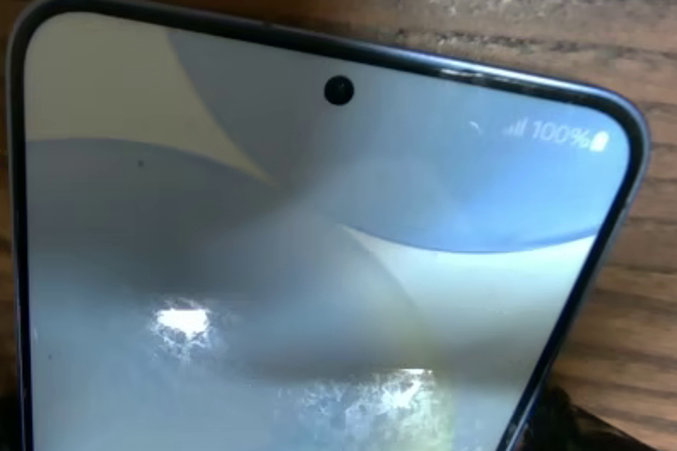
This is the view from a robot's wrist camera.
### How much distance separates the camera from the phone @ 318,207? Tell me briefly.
About 7.4cm from the camera.

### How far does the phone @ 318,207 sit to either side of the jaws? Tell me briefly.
Maybe 0.5cm to the right.

